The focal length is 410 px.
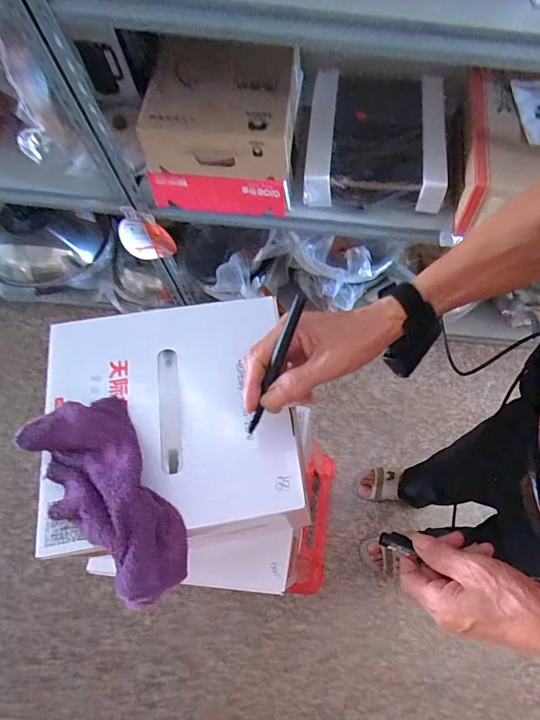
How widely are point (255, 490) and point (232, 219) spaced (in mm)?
867

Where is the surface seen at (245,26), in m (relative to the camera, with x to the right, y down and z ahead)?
(-0.019, -0.512, 0.724)

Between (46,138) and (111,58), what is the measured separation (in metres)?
0.239

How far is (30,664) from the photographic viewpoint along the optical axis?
3.804ft

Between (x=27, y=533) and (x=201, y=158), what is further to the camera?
(x=27, y=533)

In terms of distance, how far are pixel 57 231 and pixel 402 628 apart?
1.627m

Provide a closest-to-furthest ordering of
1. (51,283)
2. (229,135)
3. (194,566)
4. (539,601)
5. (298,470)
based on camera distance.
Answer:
(539,601)
(298,470)
(194,566)
(229,135)
(51,283)

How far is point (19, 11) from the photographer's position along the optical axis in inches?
31.14

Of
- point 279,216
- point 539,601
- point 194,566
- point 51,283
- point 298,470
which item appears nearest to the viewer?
point 539,601

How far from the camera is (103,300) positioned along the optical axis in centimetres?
155.5

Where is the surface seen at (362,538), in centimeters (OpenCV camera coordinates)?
(30.1, 56.4, 117.2)

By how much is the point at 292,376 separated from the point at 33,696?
1.330 metres

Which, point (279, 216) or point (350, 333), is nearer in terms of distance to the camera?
point (350, 333)

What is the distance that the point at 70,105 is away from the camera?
0.931 meters

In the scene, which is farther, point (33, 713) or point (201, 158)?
point (33, 713)

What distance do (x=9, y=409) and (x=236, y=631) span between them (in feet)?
3.355

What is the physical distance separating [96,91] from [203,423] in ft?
3.483

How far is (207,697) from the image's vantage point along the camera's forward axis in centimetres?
104.4

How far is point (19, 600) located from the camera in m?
1.240

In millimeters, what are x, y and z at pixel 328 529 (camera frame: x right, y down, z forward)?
(198, 537, 1196)

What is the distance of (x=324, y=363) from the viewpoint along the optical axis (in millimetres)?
343

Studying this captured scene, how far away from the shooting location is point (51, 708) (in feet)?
3.594

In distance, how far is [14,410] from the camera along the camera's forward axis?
1508mm
